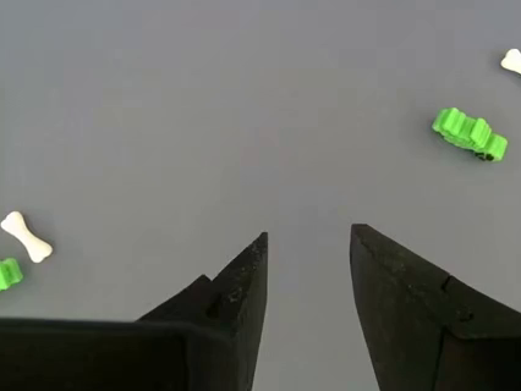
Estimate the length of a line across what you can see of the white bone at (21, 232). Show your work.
Real size ~ 2.5 cm
Opposite edges: (6, 216), (46, 257)
Size in pixels = sqrt((46 - 6)**2 + (257 - 216)**2) = 57 px
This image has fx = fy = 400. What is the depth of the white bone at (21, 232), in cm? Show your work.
Distance = focal length * real size / size in pixels = 400 * 2.5 / 57 = 17.5 cm
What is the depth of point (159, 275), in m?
0.179
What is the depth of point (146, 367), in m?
0.036
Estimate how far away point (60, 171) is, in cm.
17.9
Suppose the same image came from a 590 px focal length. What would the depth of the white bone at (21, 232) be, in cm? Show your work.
Distance = focal length * real size / size in pixels = 590 * 2.5 / 57 = 25.9 cm
